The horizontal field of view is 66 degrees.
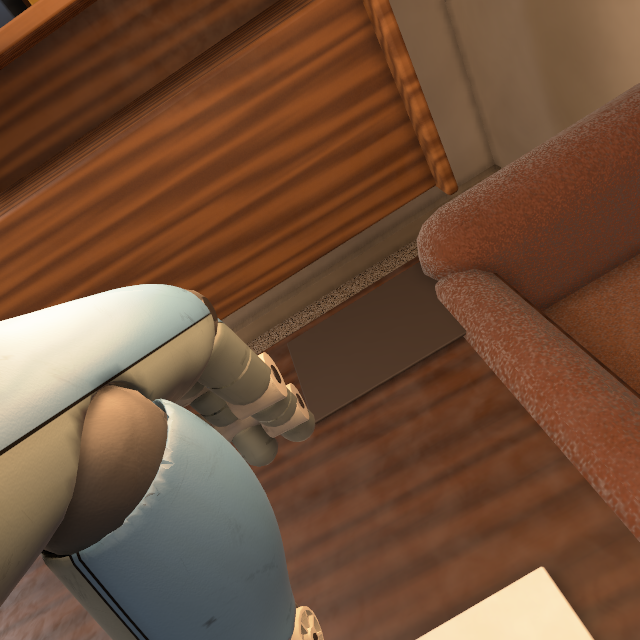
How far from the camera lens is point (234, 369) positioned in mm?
220

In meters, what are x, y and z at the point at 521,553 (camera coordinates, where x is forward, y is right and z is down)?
(0.528, 0.218, 0.253)

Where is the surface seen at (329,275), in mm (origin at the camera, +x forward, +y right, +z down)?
(2352, 46, -214)

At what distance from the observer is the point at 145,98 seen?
3.775ft

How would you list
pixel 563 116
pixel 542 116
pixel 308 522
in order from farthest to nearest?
pixel 542 116, pixel 563 116, pixel 308 522

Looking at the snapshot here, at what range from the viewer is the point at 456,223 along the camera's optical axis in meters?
0.837

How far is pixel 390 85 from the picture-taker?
3.333ft

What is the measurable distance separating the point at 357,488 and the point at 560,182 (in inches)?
23.36

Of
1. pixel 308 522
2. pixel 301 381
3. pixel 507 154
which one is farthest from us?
pixel 507 154

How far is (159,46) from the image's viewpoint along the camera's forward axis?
120.0 cm

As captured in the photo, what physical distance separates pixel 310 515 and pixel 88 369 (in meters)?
0.638

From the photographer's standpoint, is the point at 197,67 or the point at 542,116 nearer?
the point at 197,67

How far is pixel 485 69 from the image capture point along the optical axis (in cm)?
188.6

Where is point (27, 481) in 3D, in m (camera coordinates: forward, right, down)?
(0.084, -0.050, 0.028)

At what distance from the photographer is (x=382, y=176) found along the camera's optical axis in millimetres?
1120

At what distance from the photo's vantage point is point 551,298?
3.006 feet

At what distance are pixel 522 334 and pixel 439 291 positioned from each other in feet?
0.643

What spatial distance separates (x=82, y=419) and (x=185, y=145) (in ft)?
3.213

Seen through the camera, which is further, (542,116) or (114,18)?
(542,116)

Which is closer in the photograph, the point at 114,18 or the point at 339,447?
the point at 339,447

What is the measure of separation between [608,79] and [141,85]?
123.3cm

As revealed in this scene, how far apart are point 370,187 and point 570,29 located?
78.2 centimetres

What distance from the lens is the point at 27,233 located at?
39.24 inches
